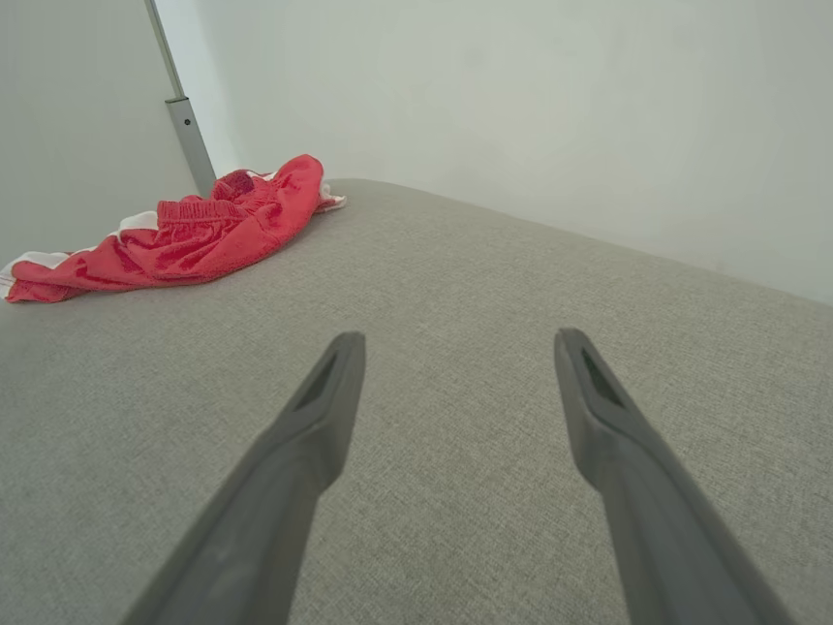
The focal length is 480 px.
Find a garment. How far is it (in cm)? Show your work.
Pixel: (192, 240)
Endpoints: (31, 301), (325, 185)
Apparent size = sqrt((325 - 31)^2 + (301 - 185)^2) = 316 px
Actual size: about 25.9 cm
Distance from the camera = focal length * actual size / apparent size = 480 * 25.9 / 316 = 39.3 cm
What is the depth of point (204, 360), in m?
0.29
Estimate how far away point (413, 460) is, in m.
0.22
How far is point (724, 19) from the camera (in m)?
0.41
